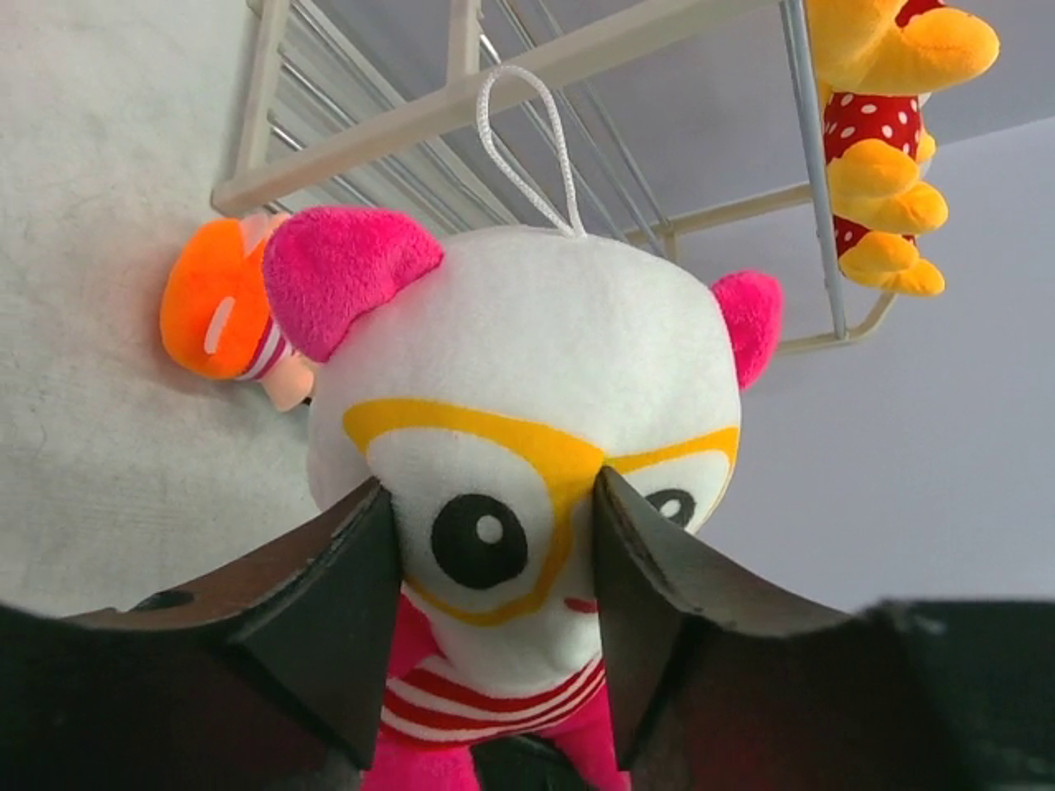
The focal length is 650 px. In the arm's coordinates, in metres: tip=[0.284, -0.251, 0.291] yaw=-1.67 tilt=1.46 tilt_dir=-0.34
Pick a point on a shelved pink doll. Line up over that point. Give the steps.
Shelved pink doll: pixel (500, 363)
Spot straight below the gripper: (502, 477)
Error right in the image ≈ -0.026 m
Error up in the image ≈ 0.015 m
Image right, in the arm's axes = (cos(yaw), sin(yaw)) = (cos(-1.67), sin(-1.67)) = (-0.099, -0.995)
Image up, in the arm's axes = (-sin(yaw), cos(yaw)) = (0.995, -0.099)
Move = error right * image right + error up * image up = -0.026 * (-0.099, -0.995) + 0.015 * (0.995, -0.099) = (0.017, 0.024) m
Target = tip + move = (0.284, -0.251) + (0.017, 0.024) = (0.301, -0.227) m
Distance to move = sqrt(0.017^2 + 0.024^2) = 0.029 m
Lined up before the move (within 0.02 m)? 0.029 >= 0.02, so no
